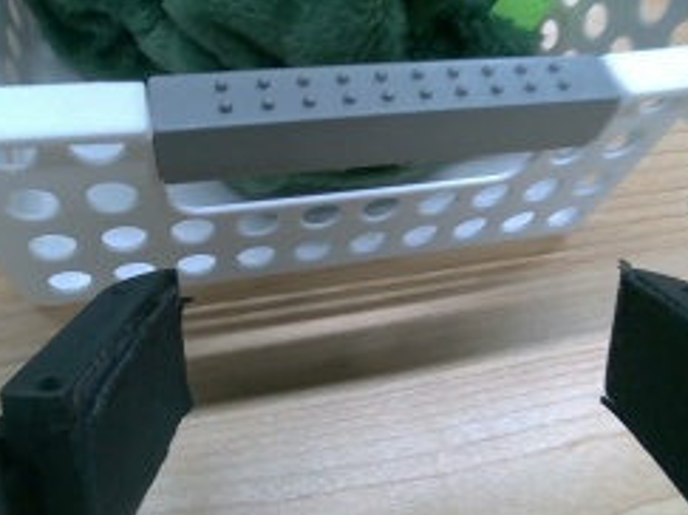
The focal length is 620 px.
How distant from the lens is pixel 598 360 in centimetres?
16.4

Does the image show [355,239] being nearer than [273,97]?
No

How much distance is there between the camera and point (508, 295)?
0.17m

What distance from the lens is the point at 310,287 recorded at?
0.17 meters

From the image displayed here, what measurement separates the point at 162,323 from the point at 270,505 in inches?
2.53

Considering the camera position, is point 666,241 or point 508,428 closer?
point 508,428

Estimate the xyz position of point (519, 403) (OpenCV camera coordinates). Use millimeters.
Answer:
(44, 37, 154)

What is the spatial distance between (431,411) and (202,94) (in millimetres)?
95

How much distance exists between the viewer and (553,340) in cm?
16.6

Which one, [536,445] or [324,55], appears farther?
[536,445]

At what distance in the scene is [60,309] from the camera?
15.2 cm

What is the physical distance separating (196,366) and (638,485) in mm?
110

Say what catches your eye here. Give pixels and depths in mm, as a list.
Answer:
- white perforated basket (86, 210): 116 mm
- grey studded handle (386, 114): 98 mm

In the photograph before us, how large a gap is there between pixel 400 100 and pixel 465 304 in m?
0.08

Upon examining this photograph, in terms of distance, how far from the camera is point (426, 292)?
6.66 inches

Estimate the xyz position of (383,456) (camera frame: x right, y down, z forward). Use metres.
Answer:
(0.009, 0.047, 0.142)

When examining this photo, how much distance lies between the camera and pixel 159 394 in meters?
0.09

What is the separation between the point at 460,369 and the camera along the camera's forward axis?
0.516 feet
